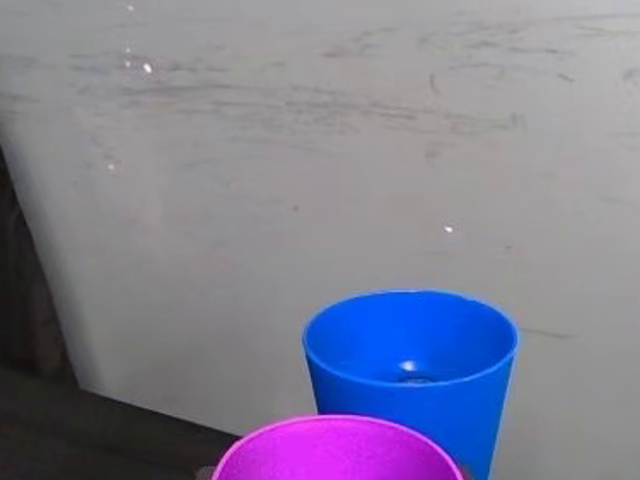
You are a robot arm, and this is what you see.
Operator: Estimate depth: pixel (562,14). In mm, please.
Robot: 500 mm.
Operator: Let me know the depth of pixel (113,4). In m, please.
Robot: 0.686 m.
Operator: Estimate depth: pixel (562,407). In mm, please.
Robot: 631 mm.
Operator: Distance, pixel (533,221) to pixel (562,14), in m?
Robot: 0.163 m.
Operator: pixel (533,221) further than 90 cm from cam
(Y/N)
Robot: N.
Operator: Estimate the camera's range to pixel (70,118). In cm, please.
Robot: 78.3 cm.
